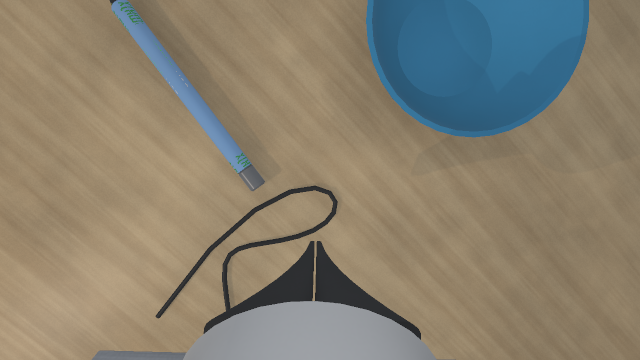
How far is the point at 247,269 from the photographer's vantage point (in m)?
0.180

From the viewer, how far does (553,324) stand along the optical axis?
196mm

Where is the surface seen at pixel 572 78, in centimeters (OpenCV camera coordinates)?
(16.9, -6.8, 17.6)

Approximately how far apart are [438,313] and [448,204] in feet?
0.263

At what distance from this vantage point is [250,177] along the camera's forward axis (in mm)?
162

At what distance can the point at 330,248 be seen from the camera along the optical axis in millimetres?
181

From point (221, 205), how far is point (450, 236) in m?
0.158

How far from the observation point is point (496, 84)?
0.163 m

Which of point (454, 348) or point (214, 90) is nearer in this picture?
point (214, 90)

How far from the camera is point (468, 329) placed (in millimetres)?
193

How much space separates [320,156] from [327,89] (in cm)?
4.3

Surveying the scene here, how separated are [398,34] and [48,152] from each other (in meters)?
0.230

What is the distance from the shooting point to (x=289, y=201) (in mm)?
176

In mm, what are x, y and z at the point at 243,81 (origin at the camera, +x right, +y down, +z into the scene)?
(-48, -62, 166)

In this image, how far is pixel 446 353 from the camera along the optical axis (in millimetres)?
194

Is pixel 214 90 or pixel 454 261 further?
pixel 454 261
